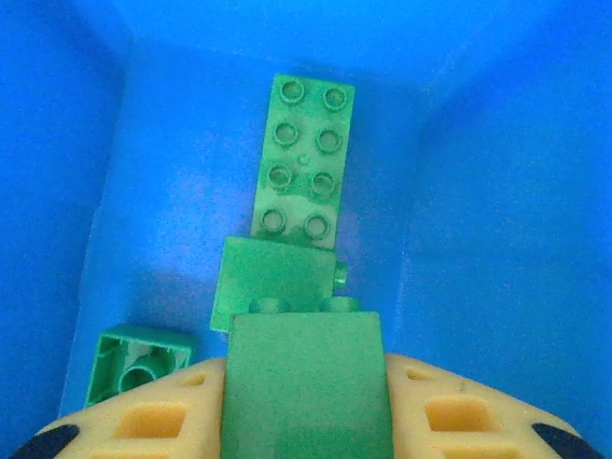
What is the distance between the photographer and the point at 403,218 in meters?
0.18

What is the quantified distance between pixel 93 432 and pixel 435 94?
0.16 meters

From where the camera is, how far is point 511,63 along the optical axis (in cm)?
12.5

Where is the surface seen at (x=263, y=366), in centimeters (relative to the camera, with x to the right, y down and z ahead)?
(-0.8, 2.6, 8.1)

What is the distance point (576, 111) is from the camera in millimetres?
98

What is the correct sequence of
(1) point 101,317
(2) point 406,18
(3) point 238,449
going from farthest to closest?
(1) point 101,317 → (2) point 406,18 → (3) point 238,449

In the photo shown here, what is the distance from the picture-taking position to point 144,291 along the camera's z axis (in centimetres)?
16.6

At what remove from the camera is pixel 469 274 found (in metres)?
0.13

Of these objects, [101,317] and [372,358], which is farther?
[101,317]

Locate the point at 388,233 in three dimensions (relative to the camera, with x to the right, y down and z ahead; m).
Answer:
(0.034, 0.001, 0.176)

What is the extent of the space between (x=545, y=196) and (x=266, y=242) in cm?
8.0

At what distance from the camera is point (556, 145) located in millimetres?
103

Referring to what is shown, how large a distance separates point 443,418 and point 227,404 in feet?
0.12

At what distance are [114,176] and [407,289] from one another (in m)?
0.13

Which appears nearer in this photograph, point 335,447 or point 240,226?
point 335,447

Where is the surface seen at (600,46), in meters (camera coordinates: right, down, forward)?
(0.066, -0.041, 0.094)

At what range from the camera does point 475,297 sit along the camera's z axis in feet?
0.41

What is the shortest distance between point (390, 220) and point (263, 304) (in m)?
0.10

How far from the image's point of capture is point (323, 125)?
0.16 meters

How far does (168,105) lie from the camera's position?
172mm

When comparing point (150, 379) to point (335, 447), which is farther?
point (150, 379)

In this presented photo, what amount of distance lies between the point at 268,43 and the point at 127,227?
0.09 m

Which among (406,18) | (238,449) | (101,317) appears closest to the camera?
(238,449)
